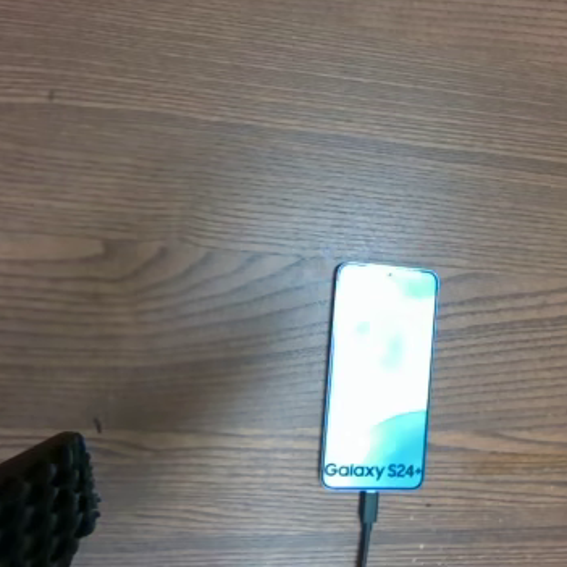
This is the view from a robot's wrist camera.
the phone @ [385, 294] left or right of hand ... Right.
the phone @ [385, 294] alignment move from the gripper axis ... 0.028 meters to the right, then 0.104 meters down.
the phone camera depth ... 0.374 meters.
